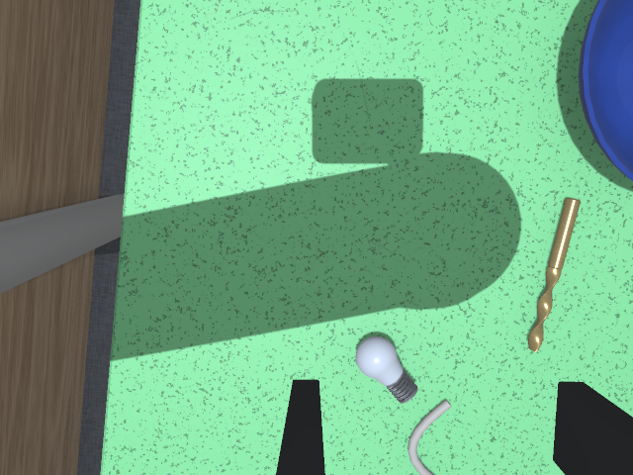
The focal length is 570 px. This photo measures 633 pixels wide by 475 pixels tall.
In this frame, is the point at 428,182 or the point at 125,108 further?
the point at 125,108

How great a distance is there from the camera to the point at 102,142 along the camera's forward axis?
1.267 meters

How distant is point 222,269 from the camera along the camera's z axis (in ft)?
1.263

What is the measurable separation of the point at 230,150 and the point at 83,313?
105.1 centimetres

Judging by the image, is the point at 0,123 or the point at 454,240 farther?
the point at 0,123

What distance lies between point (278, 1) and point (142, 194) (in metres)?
0.151

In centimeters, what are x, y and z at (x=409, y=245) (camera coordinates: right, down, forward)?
(6.3, 0.6, 38.7)

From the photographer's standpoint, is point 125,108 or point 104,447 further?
point 125,108

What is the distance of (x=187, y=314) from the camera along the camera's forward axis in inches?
15.30

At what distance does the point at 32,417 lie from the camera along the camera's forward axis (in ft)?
3.526

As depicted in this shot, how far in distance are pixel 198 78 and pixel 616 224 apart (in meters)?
0.296

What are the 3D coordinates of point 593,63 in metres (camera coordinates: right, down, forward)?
(0.175, -0.109, 0.359)

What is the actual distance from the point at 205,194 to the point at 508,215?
20.4 cm

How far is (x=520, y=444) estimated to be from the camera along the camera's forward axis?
41.1cm

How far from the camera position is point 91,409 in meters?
1.364

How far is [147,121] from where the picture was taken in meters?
0.369

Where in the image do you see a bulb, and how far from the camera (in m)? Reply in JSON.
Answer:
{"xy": [385, 367], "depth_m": 0.371}

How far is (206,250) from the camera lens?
1.256 feet
